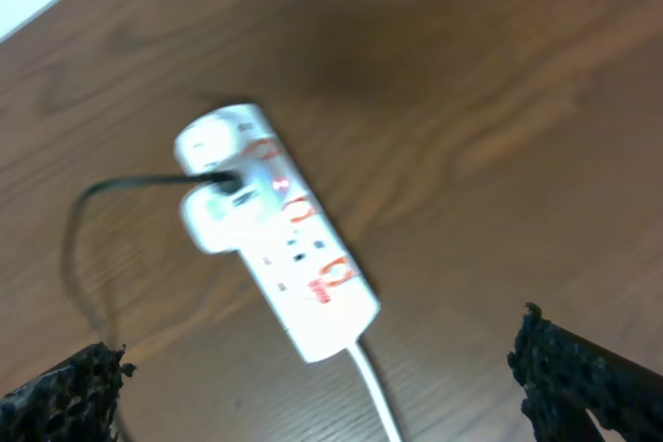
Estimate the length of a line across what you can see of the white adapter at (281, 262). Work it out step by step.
Real span ≈ 20.5 cm
Endpoints: (195, 121), (336, 352)
Span in the image = √((336 - 195)² + (352 - 121)²) = 271 px
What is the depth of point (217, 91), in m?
0.34
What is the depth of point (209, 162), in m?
0.31
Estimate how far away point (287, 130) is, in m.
0.33
